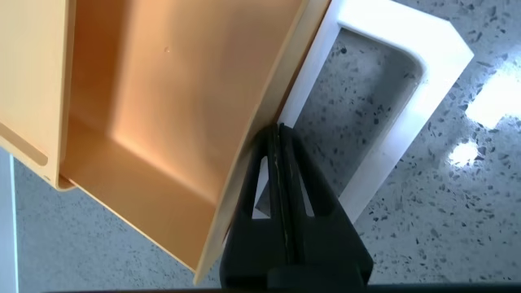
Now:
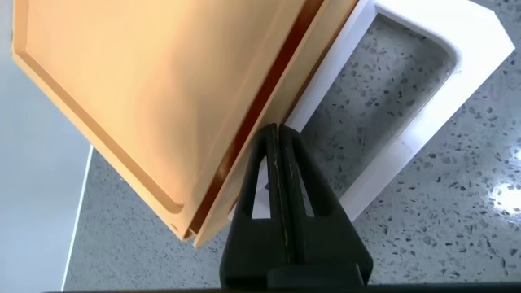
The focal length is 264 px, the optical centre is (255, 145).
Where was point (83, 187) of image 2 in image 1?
[12, 188]
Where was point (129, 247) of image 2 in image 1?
[67, 237]
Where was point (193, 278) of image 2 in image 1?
[125, 253]
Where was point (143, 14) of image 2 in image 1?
out of view
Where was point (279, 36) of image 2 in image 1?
out of view
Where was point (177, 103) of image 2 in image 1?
[21, 64]
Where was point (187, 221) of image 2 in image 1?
[54, 176]
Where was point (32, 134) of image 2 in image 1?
out of view
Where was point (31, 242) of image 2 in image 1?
out of view
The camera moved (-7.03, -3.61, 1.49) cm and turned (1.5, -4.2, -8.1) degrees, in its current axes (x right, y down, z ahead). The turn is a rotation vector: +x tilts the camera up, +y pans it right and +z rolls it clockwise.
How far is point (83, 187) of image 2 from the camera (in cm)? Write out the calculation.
Match in image 1: (12, 188)
Lens distortion: small
With the camera's turn undone = (12, 188) rotated by (-1.5, 4.2, 8.1) degrees = (41, 161)
Disparity in x = 41 - 83 = -42 px
Pixels from centre = 41 - 255 = -214 px
Depth = (focal length * move right - pixels from centre * move ahead) / disparity = (264 * (-7.03) - (-214) * 1.49) / (-42) = (-1855.92 - (-318.86)) / (-42) = -1537.06 / (-42) = 36.6 cm
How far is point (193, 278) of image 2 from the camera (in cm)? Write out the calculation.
Match in image 1: (125, 253)
Lens distortion: small
With the camera's turn undone = (125, 253) rotated by (-1.5, 4.2, 8.1) degrees = (133, 240)
Disparity in x = 133 - 193 = -60 px
Pixels from centre = 133 - 255 = -122 px
Depth = (focal length * move right - pixels from centre * move ahead) / disparity = (264 * (-7.03) - (-122) * 1.49) / (-60) = (-1855.92 - (-181.78)) / (-60) = -1674.14 / (-60) = 27.9 cm
